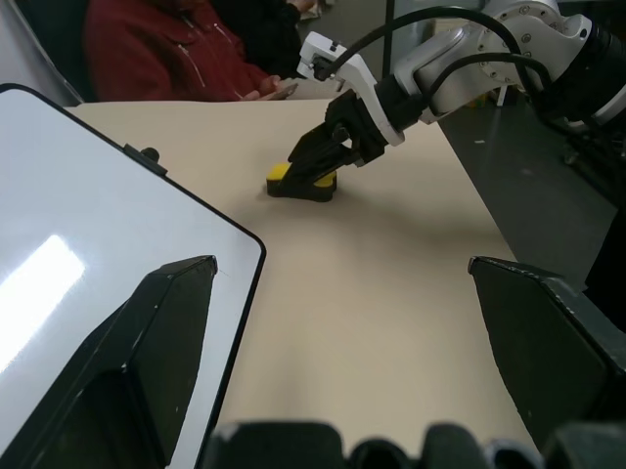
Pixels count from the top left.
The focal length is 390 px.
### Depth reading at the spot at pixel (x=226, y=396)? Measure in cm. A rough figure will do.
22 centimetres.

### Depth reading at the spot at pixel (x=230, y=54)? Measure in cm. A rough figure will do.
104 centimetres.

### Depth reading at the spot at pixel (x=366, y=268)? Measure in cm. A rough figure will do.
30 centimetres.

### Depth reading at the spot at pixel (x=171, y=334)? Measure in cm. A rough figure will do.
7 centimetres.

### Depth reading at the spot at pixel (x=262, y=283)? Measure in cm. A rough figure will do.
29 centimetres.

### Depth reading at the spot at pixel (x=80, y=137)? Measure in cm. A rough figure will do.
24 centimetres.

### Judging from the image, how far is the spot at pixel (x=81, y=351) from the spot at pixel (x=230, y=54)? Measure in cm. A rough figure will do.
112 centimetres.

